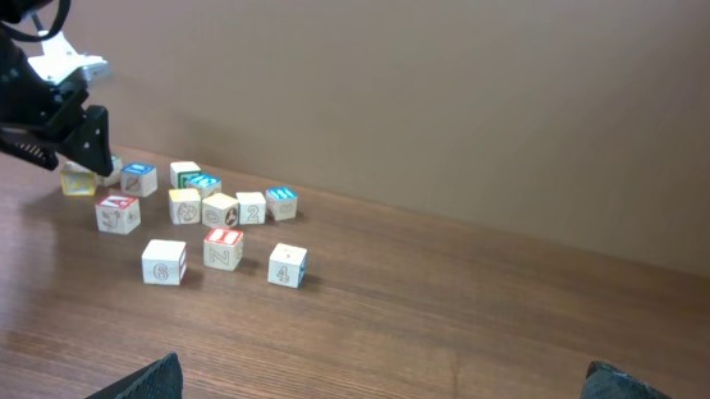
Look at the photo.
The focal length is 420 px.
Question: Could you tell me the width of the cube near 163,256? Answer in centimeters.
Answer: 3.5

